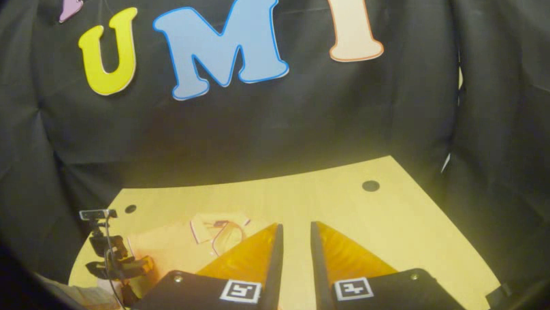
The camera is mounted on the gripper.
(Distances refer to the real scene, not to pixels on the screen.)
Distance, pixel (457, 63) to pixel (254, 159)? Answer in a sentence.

They're about 31.4 in apart.

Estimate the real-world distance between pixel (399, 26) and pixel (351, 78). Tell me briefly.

Around 10.3 in, point to point.

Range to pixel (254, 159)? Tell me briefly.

About 28.9 in from the camera.

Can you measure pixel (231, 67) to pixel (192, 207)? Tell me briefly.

Around 20.0 in.

